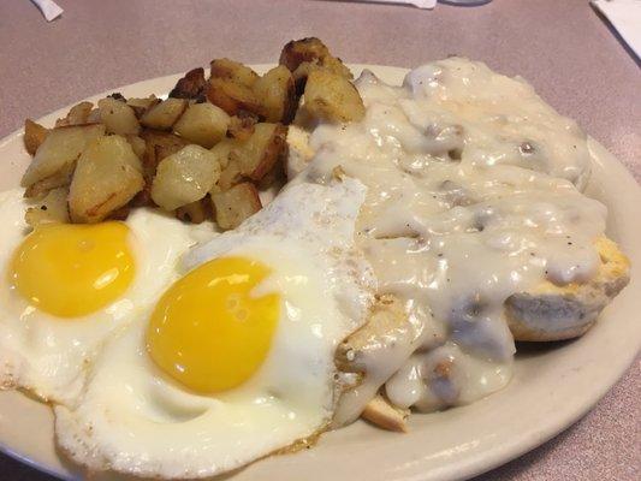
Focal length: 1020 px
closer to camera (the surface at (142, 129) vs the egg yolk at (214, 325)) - the egg yolk at (214, 325)
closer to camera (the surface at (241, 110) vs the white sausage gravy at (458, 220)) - the white sausage gravy at (458, 220)
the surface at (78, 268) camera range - 31.4cm
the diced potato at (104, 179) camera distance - 32.8cm
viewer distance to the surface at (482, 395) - 29.7cm
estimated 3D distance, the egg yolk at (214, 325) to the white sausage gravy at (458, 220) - 8.2cm
